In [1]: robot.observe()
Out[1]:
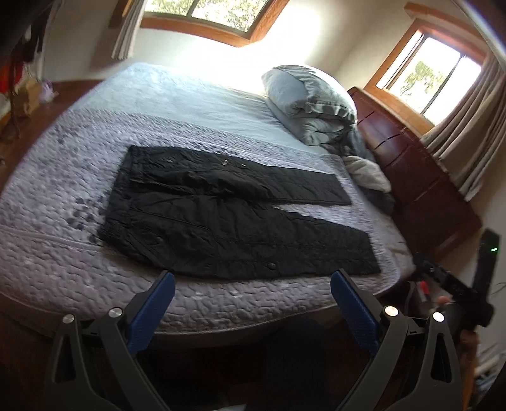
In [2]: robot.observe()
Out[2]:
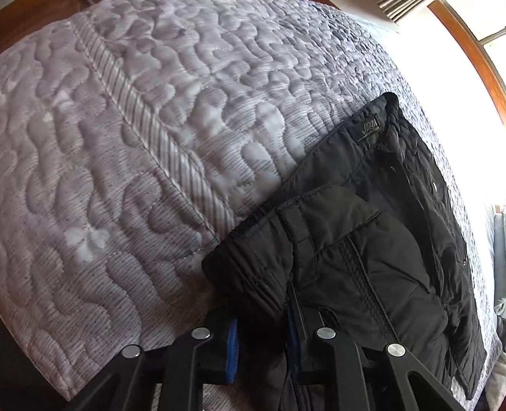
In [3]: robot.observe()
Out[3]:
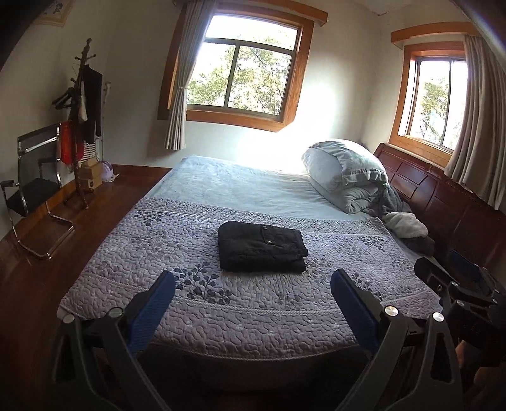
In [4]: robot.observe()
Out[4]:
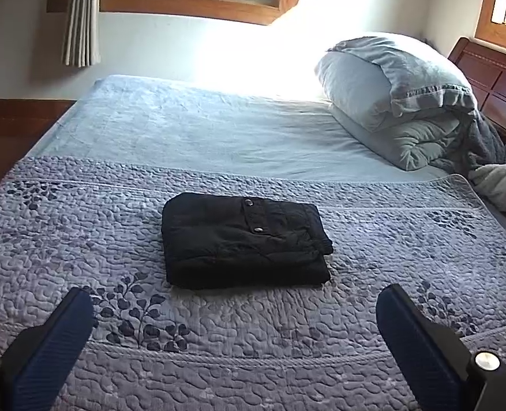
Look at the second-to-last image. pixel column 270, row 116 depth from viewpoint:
220cm.
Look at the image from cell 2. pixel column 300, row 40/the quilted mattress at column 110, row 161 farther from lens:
Pixel column 300, row 40.
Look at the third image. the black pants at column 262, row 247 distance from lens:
69cm.
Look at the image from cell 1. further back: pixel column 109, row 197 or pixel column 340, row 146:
Pixel column 340, row 146.
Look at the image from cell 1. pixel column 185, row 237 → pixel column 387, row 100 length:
201cm.
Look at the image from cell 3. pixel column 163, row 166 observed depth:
230cm.
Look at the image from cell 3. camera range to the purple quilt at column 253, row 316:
50cm.
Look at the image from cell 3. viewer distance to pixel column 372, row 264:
78cm.
